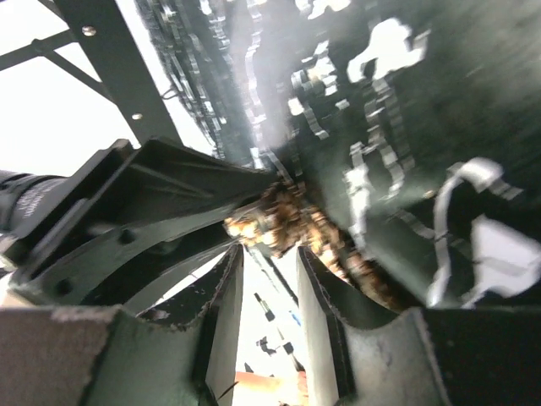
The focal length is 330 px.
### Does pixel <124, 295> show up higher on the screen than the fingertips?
No.

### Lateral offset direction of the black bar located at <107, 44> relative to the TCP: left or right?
The answer is left.

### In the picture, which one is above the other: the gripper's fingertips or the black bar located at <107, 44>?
The black bar located at <107, 44> appears above the gripper's fingertips in the picture.

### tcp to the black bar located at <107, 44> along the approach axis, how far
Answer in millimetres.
That'd be 248 millimetres.

